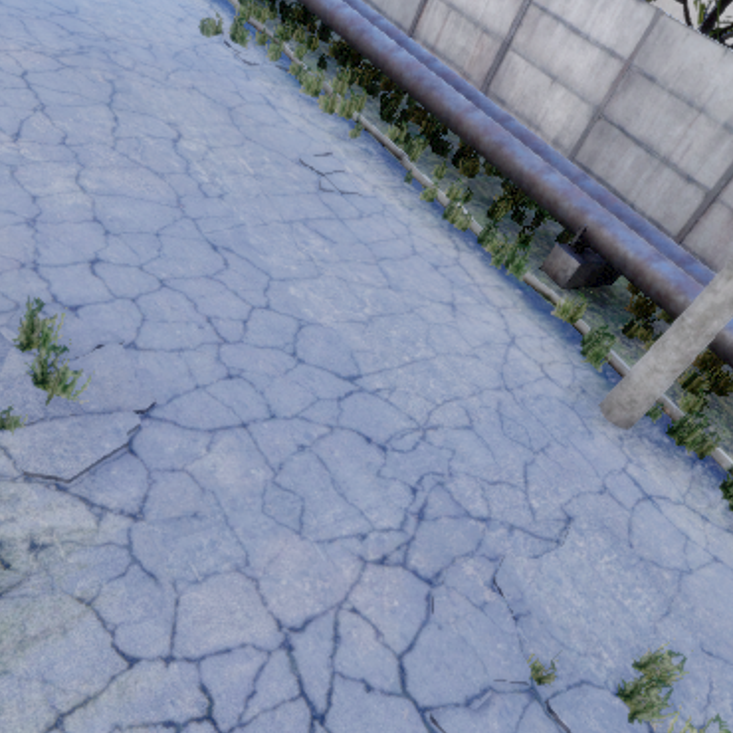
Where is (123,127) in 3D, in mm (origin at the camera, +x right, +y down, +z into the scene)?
(-3279, -3199, 8776)

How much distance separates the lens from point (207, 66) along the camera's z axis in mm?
11752

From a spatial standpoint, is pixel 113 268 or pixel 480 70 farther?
pixel 480 70

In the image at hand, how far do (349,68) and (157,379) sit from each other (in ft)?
35.4

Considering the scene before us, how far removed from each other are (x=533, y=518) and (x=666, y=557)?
5.15 feet

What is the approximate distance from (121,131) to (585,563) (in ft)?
25.6

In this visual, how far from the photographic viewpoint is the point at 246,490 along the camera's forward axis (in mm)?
5011

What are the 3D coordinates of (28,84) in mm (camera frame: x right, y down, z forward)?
(-4477, -3715, 8640)

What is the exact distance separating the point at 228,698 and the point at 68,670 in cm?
95

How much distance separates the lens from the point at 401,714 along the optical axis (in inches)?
162

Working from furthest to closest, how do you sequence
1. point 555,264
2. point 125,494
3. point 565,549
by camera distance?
point 555,264
point 565,549
point 125,494

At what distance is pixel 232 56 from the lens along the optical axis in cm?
1271

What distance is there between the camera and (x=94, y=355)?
17.8 feet

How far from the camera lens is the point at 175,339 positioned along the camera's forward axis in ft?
19.7

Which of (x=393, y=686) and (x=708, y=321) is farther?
(x=708, y=321)

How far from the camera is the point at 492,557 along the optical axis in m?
5.48

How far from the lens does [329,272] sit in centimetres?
804

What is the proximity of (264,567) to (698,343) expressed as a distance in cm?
546

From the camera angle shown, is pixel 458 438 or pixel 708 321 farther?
pixel 708 321

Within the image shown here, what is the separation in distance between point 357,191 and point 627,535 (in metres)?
6.47

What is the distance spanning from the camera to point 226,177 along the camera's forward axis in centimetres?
887

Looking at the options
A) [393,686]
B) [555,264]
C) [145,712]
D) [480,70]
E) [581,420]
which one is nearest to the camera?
[145,712]

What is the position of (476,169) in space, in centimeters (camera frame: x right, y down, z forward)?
(216, -383, 1270)
